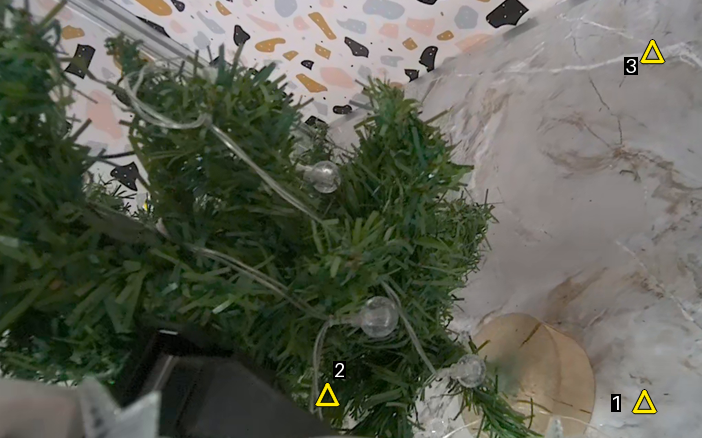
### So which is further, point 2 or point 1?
point 1

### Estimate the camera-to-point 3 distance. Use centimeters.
37.5 cm

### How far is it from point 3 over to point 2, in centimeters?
38.9 cm

